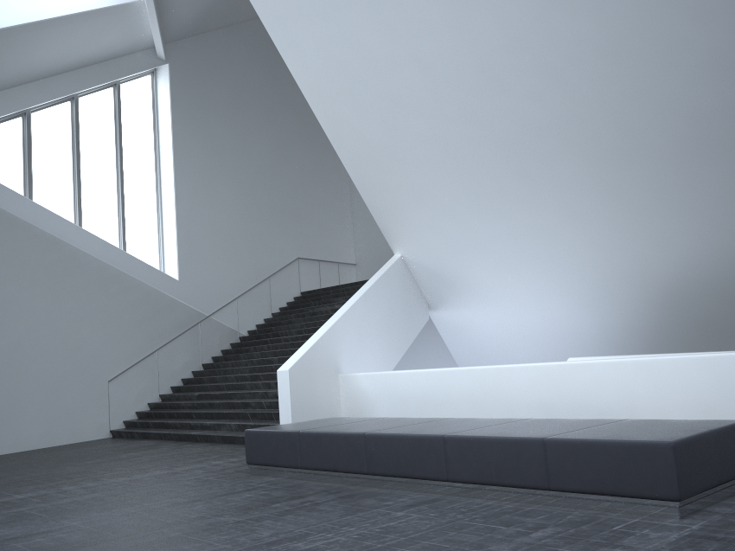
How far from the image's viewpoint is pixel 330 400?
46.0 feet

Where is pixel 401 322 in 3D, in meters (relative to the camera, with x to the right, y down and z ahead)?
(0.79, 1.08, 17.72)

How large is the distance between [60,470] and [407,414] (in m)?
5.57

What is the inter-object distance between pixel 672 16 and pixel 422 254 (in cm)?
937

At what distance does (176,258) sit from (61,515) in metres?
12.6

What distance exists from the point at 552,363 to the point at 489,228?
4.57 metres

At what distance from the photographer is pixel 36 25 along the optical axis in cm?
1523

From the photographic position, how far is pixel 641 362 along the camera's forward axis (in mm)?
9877

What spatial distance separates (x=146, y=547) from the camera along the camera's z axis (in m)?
6.20

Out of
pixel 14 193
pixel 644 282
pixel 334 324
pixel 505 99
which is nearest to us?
pixel 505 99

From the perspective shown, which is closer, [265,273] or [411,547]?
[411,547]

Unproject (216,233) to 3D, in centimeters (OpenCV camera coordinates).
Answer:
(-419, -118, 2142)

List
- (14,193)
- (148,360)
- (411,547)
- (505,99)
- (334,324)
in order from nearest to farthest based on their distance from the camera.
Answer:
(411,547)
(505,99)
(334,324)
(14,193)
(148,360)

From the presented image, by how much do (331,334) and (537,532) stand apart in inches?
353

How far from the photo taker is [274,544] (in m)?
5.92

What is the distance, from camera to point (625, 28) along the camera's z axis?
9315 mm

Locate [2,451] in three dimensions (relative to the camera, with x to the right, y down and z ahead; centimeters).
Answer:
(-724, 348, 1544)

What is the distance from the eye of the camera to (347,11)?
12084mm

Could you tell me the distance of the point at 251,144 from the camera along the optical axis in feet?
76.0

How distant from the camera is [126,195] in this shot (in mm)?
19654

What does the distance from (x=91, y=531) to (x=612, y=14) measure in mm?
8076

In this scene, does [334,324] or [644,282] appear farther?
[334,324]

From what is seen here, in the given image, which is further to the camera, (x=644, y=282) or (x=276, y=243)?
(x=276, y=243)
